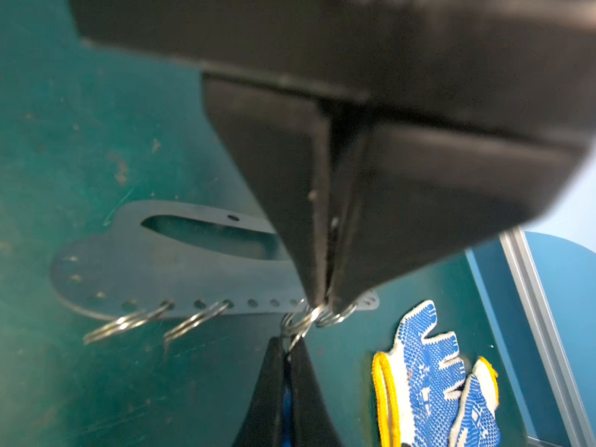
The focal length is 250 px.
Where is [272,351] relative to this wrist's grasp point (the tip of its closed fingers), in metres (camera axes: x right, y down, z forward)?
(-0.002, -0.005, -0.014)

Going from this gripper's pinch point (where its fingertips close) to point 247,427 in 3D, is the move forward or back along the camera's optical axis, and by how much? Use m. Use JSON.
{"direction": "back", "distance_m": 0.037}

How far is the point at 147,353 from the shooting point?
12.0 centimetres

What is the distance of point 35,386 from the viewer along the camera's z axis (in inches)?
3.68

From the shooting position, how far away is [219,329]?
146 millimetres

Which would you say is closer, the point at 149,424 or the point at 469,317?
the point at 149,424

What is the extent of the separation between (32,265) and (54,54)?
0.094 meters

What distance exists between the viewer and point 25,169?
0.322 ft

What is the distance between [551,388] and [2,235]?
74.3 cm

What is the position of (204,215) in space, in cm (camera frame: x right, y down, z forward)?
(-5.7, -0.5, 15.0)

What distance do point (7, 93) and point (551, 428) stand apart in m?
0.835

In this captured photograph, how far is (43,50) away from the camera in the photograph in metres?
0.107

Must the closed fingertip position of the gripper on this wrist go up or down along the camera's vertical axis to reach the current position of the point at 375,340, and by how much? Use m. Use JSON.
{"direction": "down", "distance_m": 0.059}

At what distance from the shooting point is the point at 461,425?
12.62 inches

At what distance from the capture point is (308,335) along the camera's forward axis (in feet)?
0.635

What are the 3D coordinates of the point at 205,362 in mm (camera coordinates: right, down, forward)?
(-50, 70, 138)

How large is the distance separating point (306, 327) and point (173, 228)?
100 mm

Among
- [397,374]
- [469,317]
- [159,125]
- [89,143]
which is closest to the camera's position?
[89,143]

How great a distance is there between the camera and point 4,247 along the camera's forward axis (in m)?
0.092

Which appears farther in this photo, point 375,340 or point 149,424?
point 375,340

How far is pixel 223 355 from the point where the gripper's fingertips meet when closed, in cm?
6.6

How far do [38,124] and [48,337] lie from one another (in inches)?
3.36

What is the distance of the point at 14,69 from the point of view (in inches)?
3.91

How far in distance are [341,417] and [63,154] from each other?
0.237 metres

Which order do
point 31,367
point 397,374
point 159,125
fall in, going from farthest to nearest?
point 397,374 > point 159,125 > point 31,367

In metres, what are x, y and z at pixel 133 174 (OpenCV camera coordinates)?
(-0.088, -0.025, 0.127)

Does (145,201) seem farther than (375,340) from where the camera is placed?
No
